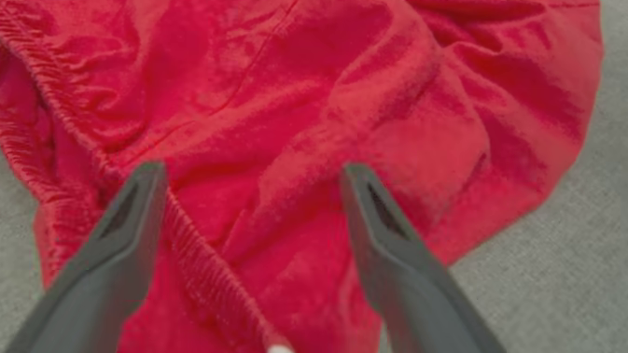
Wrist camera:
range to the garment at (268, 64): 19 centimeters
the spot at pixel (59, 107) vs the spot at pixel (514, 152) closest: the spot at pixel (59, 107)
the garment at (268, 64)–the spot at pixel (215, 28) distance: 4 centimeters
